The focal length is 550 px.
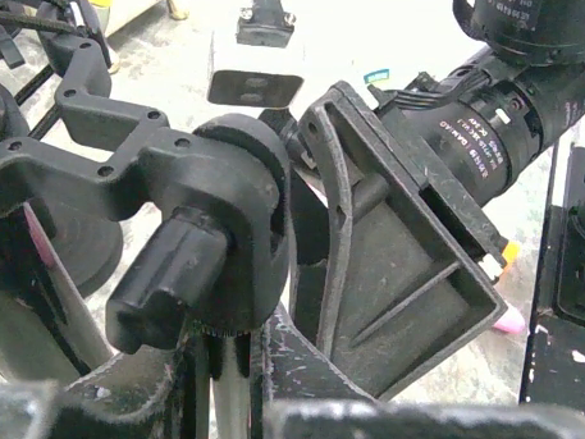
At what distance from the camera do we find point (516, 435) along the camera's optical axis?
34 millimetres

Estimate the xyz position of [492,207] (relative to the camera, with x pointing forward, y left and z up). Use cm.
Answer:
(50.3, -17.7, 1.0)

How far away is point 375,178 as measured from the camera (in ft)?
0.660

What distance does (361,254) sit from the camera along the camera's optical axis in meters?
0.204

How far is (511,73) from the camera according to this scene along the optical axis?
24.0cm

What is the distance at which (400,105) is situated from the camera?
0.229 metres

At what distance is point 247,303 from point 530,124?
18.6 cm

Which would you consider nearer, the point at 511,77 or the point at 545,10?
the point at 545,10

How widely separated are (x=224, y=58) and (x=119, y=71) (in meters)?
0.383

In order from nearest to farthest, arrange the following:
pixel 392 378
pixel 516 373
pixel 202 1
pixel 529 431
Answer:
pixel 529 431
pixel 392 378
pixel 516 373
pixel 202 1

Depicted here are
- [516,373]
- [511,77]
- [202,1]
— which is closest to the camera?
[511,77]

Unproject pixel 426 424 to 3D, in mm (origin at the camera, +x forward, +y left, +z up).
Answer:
(34, -8, -13)

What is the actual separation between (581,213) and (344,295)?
14.14 inches

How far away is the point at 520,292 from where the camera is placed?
0.450 metres

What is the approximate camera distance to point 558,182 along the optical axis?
20.93 inches

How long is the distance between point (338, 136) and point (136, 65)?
0.439 m

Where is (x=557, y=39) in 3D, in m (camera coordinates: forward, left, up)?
(0.214, -0.100, 0.068)

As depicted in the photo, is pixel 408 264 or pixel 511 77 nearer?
pixel 408 264

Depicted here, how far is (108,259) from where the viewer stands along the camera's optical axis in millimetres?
414

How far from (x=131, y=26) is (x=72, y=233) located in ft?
0.990

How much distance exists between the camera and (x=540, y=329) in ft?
1.408

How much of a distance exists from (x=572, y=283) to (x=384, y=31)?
1.192 ft

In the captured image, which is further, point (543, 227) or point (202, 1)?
point (202, 1)
